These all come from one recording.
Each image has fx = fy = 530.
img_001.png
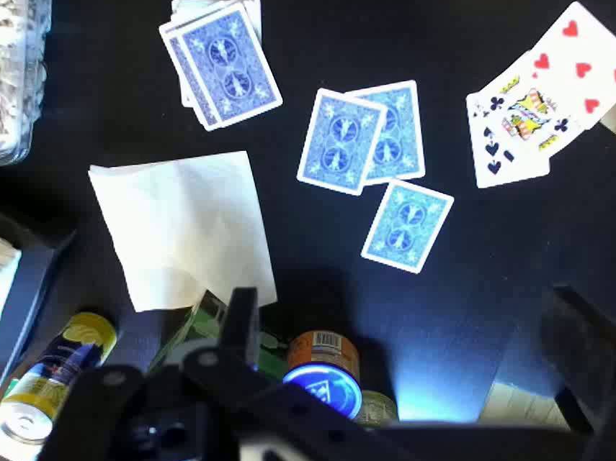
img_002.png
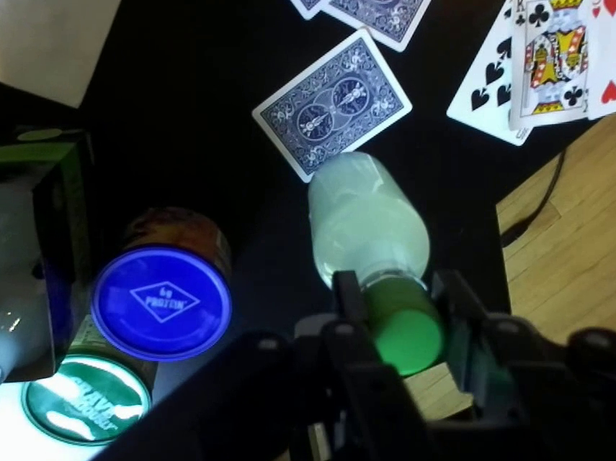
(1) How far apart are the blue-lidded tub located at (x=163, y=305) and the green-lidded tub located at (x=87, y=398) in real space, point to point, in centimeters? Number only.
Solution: 9.5
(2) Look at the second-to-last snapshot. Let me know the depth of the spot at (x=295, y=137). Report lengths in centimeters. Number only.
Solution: 48.6
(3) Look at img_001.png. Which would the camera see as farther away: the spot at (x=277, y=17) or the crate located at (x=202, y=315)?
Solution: crate located at (x=202, y=315)
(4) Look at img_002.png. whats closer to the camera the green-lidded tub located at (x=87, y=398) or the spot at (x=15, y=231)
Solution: spot at (x=15, y=231)
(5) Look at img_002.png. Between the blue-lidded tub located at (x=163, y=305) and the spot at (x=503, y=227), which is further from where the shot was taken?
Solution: spot at (x=503, y=227)
